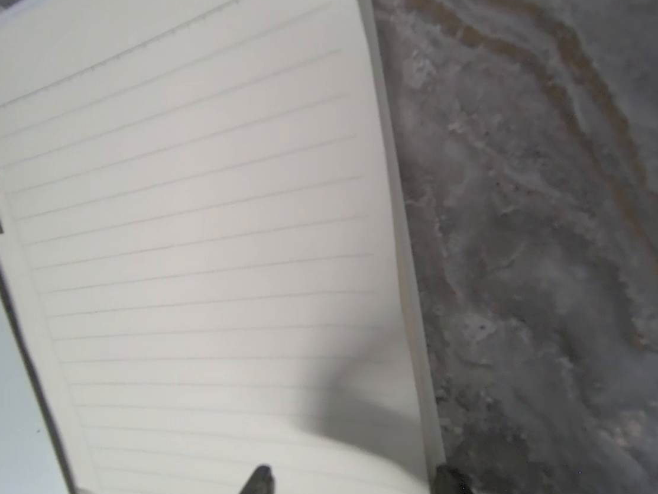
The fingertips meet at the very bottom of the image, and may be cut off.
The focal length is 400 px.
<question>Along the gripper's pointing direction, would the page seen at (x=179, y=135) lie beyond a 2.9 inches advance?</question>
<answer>No.</answer>
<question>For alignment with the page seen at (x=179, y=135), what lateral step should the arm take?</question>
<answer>Something like 1.8 inches to the left.</answer>
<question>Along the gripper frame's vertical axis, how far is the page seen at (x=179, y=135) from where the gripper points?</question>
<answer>It's 2.7 inches up in the gripper's frame.</answer>
